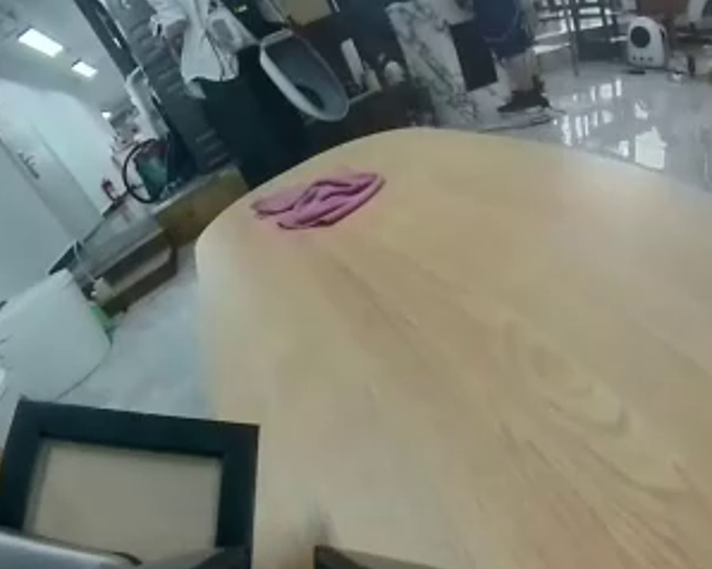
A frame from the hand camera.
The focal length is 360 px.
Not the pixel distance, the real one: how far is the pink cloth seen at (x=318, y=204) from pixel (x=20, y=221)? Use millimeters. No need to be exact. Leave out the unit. 3023
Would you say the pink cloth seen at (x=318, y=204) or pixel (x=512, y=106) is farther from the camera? pixel (x=512, y=106)
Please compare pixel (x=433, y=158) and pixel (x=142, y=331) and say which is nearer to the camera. pixel (x=433, y=158)
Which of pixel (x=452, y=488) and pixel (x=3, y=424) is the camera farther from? pixel (x=3, y=424)
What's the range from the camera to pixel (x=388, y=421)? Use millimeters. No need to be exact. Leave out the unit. 207
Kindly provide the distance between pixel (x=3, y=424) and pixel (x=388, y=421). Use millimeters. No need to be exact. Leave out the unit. 1083
